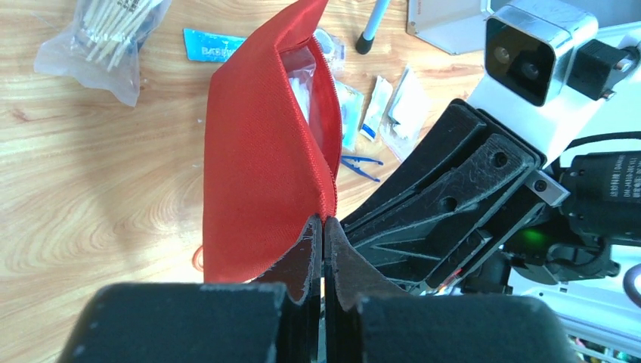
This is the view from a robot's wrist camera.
- Which sits closer to the camera, the surface at (156,200) or the surface at (408,78), in this frame?
- The surface at (156,200)
- What's the depth to the surface at (166,115)?
- 10.5 in
- Which of the surface at (63,18) or the surface at (182,143) is the shorter distance from the camera?
- The surface at (63,18)
- From the surface at (182,143), how far is the surface at (166,115)?
- 1.0 in
- how far between the surface at (127,63) and the surface at (408,78)
- 15.1 in
